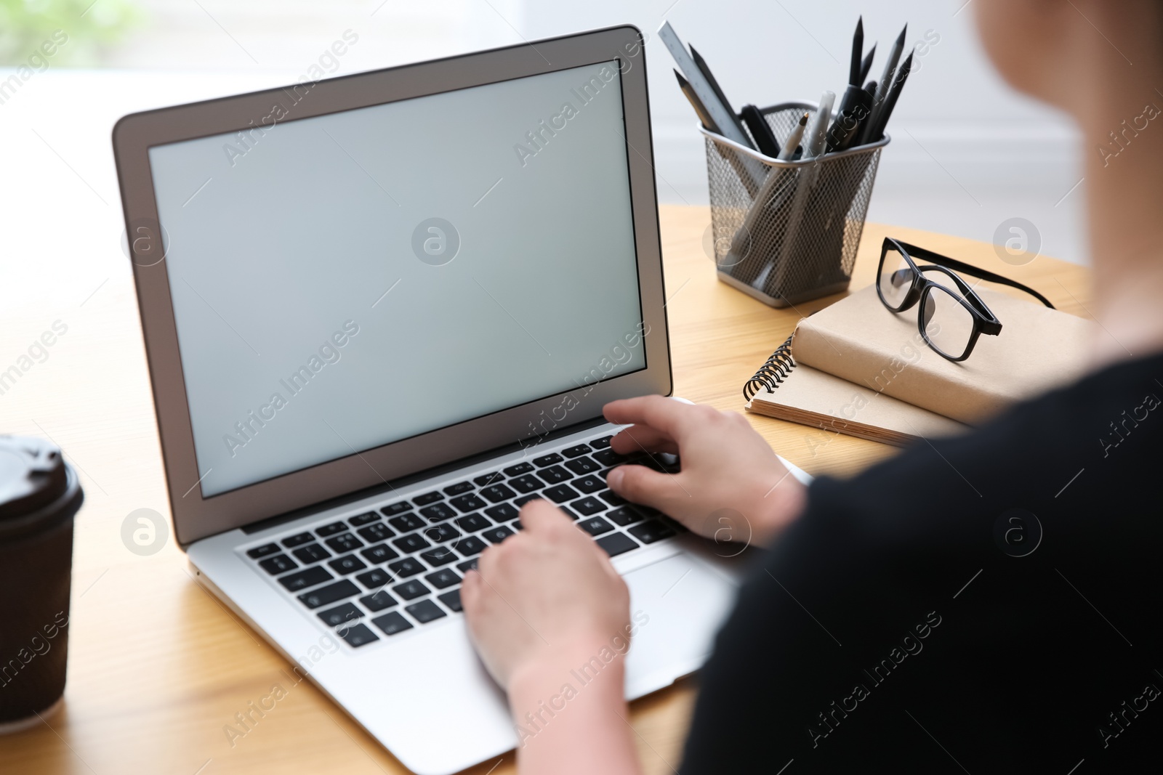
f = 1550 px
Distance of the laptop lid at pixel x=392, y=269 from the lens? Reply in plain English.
The laptop lid at pixel x=392, y=269 is at a depth of 853 millimeters.

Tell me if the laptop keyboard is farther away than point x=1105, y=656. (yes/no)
yes

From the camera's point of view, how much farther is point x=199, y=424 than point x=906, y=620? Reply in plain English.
The camera's distance to point x=199, y=424 is greater than its distance to point x=906, y=620 by 226 millimeters.

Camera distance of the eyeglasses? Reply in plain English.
The camera is separated from the eyeglasses by 1047 millimeters.

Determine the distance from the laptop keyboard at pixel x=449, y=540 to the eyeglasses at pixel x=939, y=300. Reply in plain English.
In the real scene, the laptop keyboard at pixel x=449, y=540 and the eyeglasses at pixel x=939, y=300 are separated by 409 millimeters, point to point.

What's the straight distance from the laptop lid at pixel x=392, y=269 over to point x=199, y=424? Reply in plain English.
Straight-line distance, the laptop lid at pixel x=392, y=269 to point x=199, y=424: 134 millimeters.

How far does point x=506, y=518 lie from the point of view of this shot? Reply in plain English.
Point x=506, y=518 appears at a camera distance of 842 millimeters.

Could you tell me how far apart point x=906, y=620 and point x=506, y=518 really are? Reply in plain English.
The distance of point x=906, y=620 from point x=506, y=518 is about 303 millimeters.

